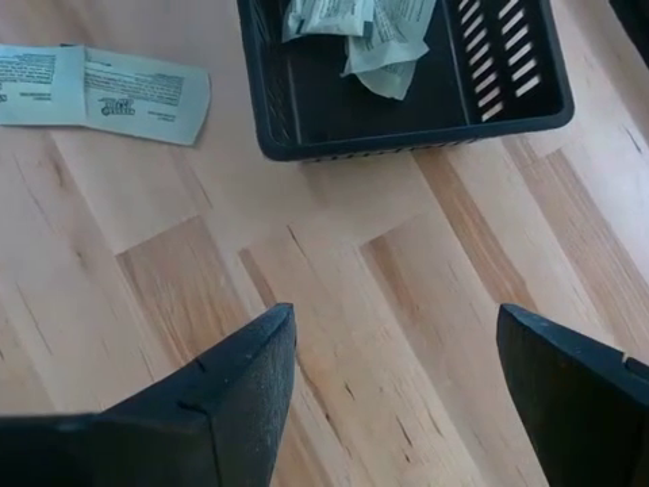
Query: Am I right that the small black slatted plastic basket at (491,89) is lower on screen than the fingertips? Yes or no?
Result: No.
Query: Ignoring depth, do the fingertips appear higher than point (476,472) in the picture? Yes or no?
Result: Yes.
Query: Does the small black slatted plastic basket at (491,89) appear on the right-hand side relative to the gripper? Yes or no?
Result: Yes.
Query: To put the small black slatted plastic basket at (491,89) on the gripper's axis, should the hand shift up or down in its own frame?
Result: Up.
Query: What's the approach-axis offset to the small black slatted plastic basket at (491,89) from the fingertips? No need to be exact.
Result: Around 0.11 m.
